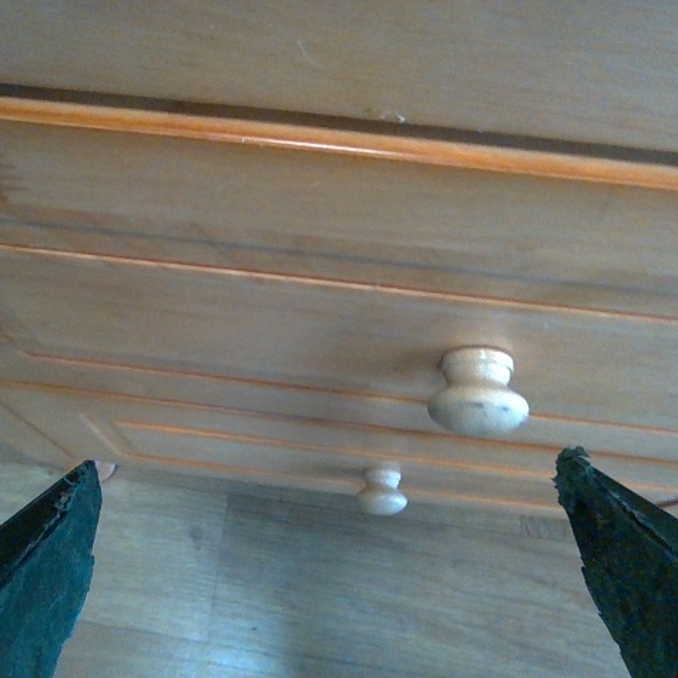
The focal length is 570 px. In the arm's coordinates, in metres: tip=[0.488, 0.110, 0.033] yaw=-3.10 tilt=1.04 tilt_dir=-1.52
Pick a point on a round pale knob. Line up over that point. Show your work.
Round pale knob: at (477, 405)
Spot straight below the gripper: (288, 622)
Offset right in the image ≈ 0.041 m
Offset up in the image ≈ 0.025 m
Image right, in the arm's axes = (cos(yaw), sin(yaw)) = (cos(-3.10), sin(-3.10)) = (-0.999, -0.042)
Image up, in the arm's axes = (-sin(yaw), cos(yaw)) = (0.042, -0.999)
Move = offset right × image right + offset up × image up = 0.041 × (-0.999, -0.042) + 0.025 × (0.042, -0.999) = (-0.040, -0.027) m
New position = tip + move = (0.488, 0.110) + (-0.040, -0.027) = (0.448, 0.083) m
Length of the move = √((-0.040)² + (-0.027)²) = 0.048 m
Lined up before moving (within 0.02 m)? 0.048 ≥ 0.02, so no
